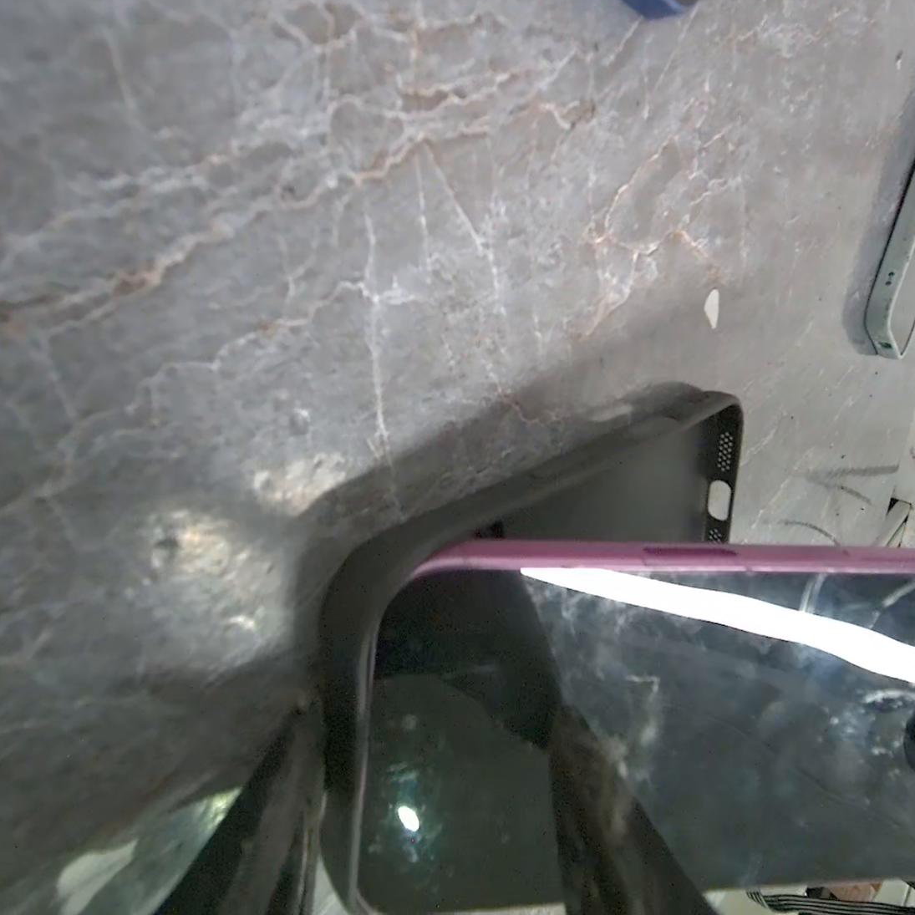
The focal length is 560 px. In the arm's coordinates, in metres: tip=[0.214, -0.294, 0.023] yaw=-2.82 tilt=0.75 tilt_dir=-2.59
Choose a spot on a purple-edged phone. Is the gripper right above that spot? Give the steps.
Purple-edged phone: pixel (739, 669)
Where the gripper would land: (428, 731)
Gap right in the picture ≈ 0.048 m
Gap up in the picture ≈ 0.004 m
Picture right, in the arm's axes = (cos(yaw), sin(yaw)) = (cos(-2.82), sin(-2.82)) = (-0.949, -0.316)
Picture up, in the arm's axes = (-sin(yaw), cos(yaw)) = (0.316, -0.949)
Move = gap right × picture right + gap up × picture up = 0.048 × (-0.949, -0.316) + 0.004 × (0.316, -0.949) = (-0.044, -0.019) m
Goal = tip + move = (0.214, -0.294) + (-0.044, -0.019) = (0.170, -0.313) m
Distance to move = √((-0.044)² + (-0.019)²) = 0.048 m
Lined up (within 0.02 m)? 0.048 ≥ 0.02, so no
